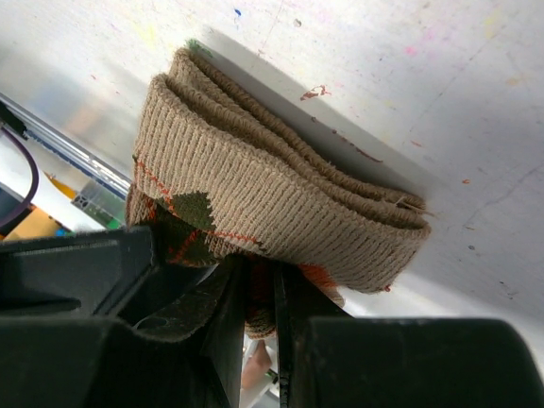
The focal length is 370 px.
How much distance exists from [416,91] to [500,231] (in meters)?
0.040

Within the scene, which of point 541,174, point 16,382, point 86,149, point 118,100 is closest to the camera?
point 16,382

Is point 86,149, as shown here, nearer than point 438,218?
No

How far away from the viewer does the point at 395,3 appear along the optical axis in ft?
0.163

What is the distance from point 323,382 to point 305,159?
63mm

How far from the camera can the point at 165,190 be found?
102mm

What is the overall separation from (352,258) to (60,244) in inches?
3.87

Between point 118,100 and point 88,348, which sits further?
point 118,100

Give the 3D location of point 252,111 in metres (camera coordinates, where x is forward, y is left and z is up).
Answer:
(0.089, 0.005, 0.022)

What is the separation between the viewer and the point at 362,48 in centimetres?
5.9

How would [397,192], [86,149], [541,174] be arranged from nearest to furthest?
[541,174]
[397,192]
[86,149]

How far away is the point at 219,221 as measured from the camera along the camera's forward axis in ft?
0.335

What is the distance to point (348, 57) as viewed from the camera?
0.206 feet

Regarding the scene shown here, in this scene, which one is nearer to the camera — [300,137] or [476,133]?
[476,133]

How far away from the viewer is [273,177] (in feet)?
0.279

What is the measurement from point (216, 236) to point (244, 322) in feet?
0.102

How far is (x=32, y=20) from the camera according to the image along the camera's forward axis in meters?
0.129

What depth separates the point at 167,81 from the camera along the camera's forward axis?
0.087 meters

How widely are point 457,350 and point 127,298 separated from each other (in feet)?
0.365

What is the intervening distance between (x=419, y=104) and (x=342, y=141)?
0.024m

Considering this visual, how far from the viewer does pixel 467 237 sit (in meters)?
0.088

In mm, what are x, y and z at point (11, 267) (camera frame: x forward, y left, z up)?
(131, 92, -23)

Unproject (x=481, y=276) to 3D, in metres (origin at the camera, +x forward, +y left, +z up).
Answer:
(0.101, -0.057, -0.020)
